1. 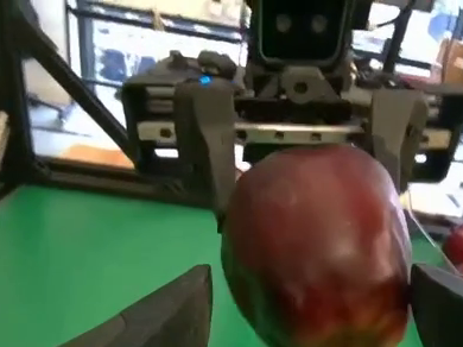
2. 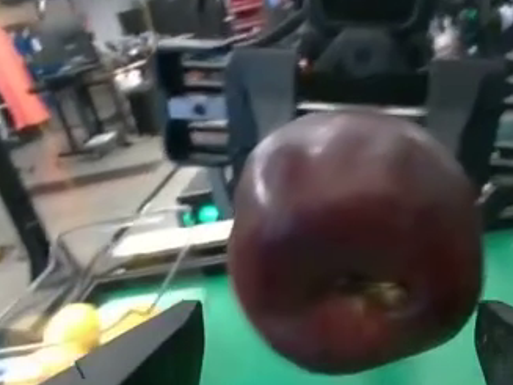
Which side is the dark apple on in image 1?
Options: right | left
right
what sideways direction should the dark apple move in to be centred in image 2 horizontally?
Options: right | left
left
